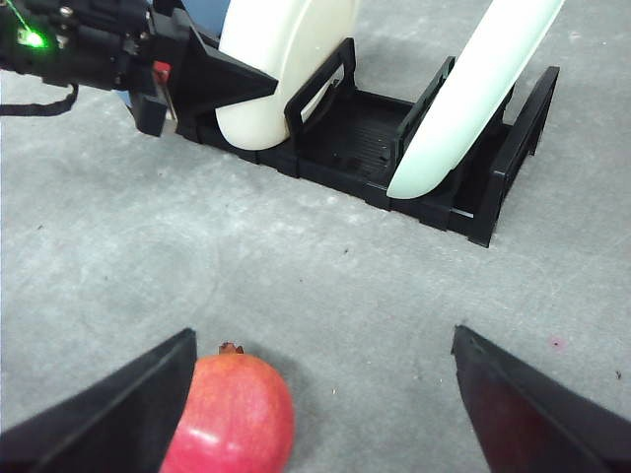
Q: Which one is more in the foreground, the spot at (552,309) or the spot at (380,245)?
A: The spot at (552,309)
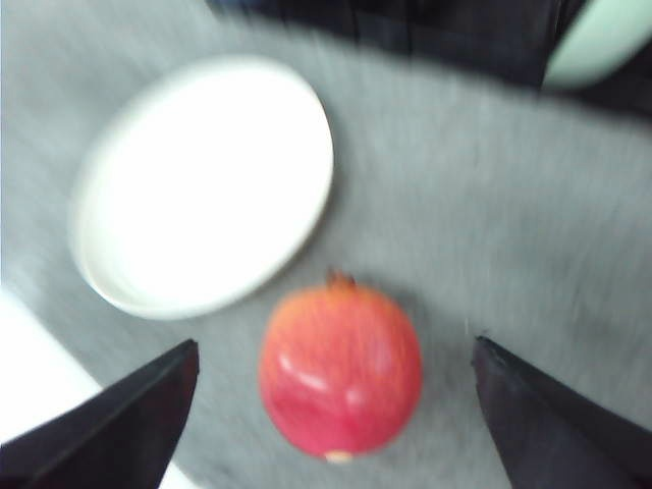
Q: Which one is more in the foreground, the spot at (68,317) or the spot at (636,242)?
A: The spot at (636,242)
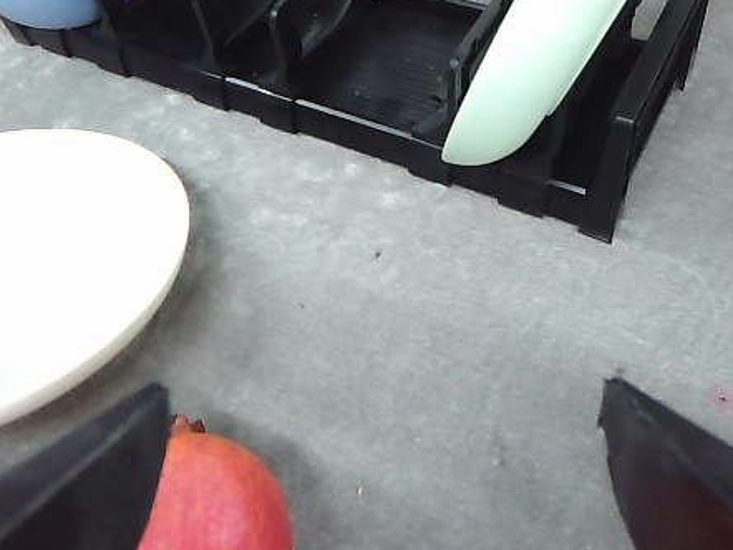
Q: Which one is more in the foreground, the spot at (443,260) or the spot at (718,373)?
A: The spot at (718,373)
